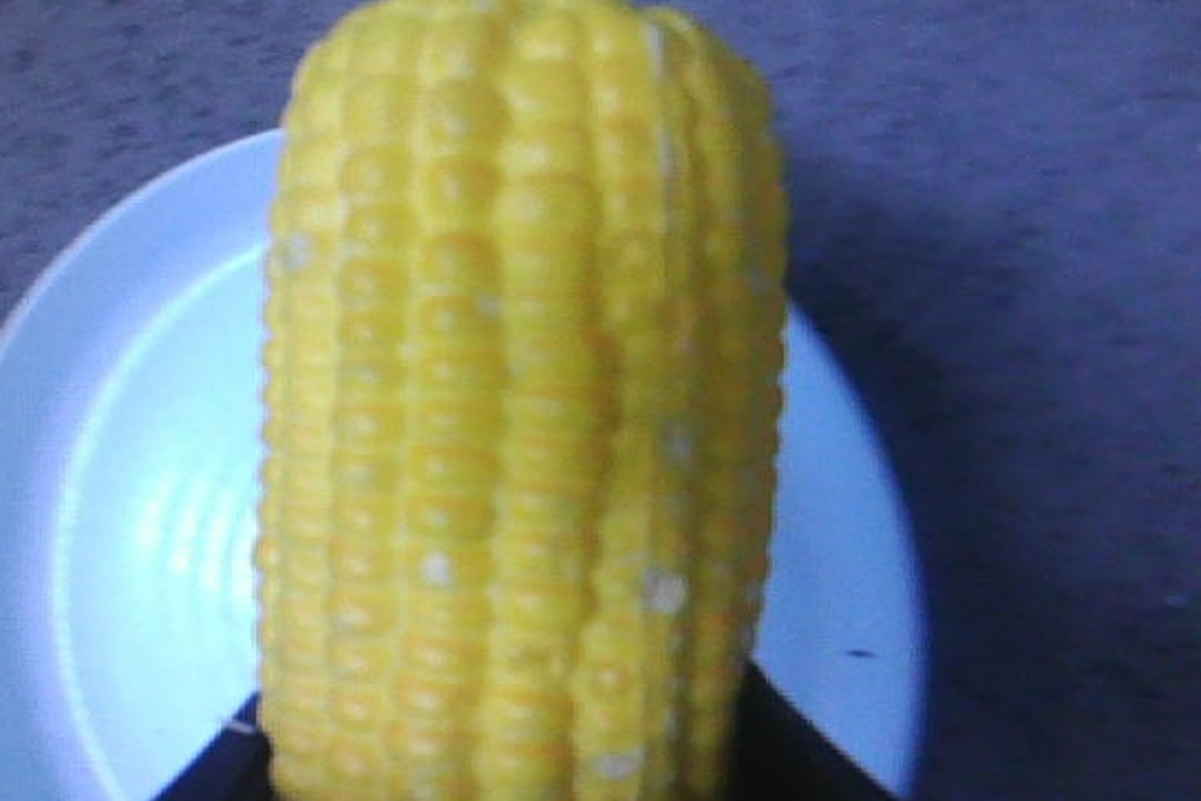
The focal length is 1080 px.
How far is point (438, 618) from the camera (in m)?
0.081
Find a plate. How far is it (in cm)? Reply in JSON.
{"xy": [91, 524], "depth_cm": 22.6}
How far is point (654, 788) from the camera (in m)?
0.084
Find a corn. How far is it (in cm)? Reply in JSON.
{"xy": [528, 252], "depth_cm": 8.1}
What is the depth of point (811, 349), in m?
0.191
